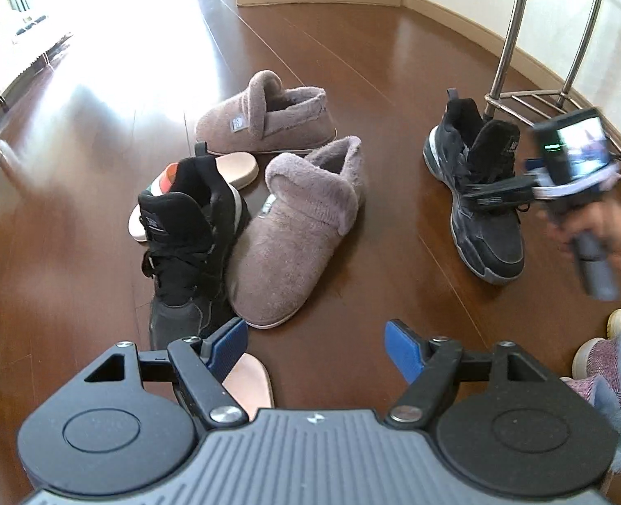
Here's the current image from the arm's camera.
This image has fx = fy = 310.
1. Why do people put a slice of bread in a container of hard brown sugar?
The sugar takes up moisture from the bread and softens again.
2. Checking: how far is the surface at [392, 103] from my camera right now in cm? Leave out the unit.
58.1
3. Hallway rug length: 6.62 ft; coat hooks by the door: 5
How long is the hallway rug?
6.62 ft
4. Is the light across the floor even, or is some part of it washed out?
It is uneven, with a bright glare washing out the floor at the upper left.
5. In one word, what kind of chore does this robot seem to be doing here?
Tidying
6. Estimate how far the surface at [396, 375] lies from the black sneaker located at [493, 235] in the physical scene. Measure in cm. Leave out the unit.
20.3
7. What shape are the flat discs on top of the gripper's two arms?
Round
